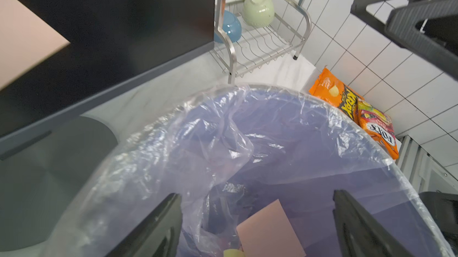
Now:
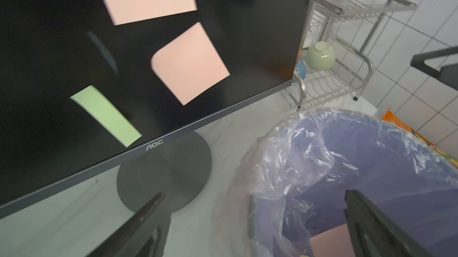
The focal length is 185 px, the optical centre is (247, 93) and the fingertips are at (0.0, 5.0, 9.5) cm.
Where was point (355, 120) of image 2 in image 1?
[272, 98]
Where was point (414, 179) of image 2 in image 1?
[337, 160]
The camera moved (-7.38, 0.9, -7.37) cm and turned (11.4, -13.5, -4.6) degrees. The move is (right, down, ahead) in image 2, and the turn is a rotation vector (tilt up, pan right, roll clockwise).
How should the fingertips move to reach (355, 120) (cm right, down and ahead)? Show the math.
In image 1: (272, 98)
Lens distortion: small
With the camera's turn undone = (272, 98) rotated by (-11.4, 13.5, 4.6) degrees = (318, 141)
Shift in x = 318 − 355 = -37 px
Pixels from centre = 318 − 247 = 71 px
Depth = (focal length × move right − pixels from centre × move ahead) / shift = (185 × (-7.38) − 71 × (-7.37)) / (-37) = (-1365.3 − (-523.27)) / (-37) = -842.03 / (-37) = 22.8 cm
Right of the camera ≈ 13.2 cm
Down from the camera ≈ 3.2 cm
From the fingertips = (right, down, depth) − fingertips = (13.2, 3.2, 22.8) − (0.0, 5.0, 9.5) = (13.2, -1.8, 13.3) cm
Would the fingertips close on that exact spot? no
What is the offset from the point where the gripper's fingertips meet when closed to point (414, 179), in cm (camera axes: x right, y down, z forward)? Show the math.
In image 1: (337, 160)
Lens distortion: small
With the camera's turn undone = (337, 160) rotated by (-11.4, 13.5, 4.6) degrees = (405, 234)
Shift in y = 234 − 179 = 55 px
Pixels from centre = 234 − 93 = 141 px
Depth = (focal length × move down − pixels from centre × move ahead) / shift = (185 × 0.9 − 141 × (-7.37)) / 55 = (166.5 − (-1039.17)) / 55 = 1205.67 / 55 = 21.9 cm
Right of the camera ≈ 19.8 cm
Down from the camera ≈ 9.6 cm
From the fingertips = (right, down, depth) − fingertips = (19.8, 9.6, 21.9) − (0.0, 5.0, 9.5) = (19.8, 4.6, 12.4) cm
Would the fingertips close on that exact spot? no
